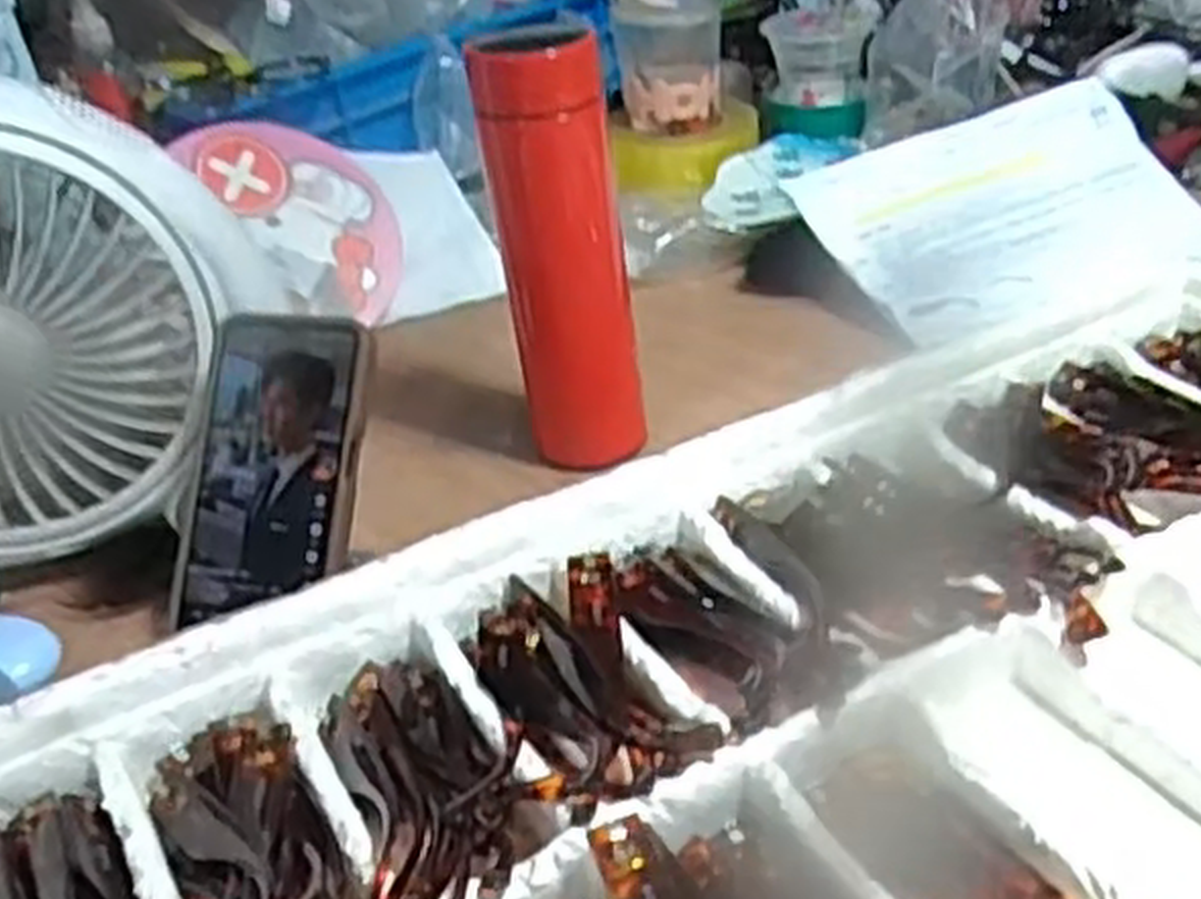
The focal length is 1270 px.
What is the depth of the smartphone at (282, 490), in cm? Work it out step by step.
Edges: (292, 316), (255, 603)
Real span across the line of sight ≈ 13.4 cm
Span in the image = √((292 - 255)² + (603 - 316)²) = 289 px
Depth = focal length · real span / span in the image = 1270 · 13.4 / 289 = 58.9 cm
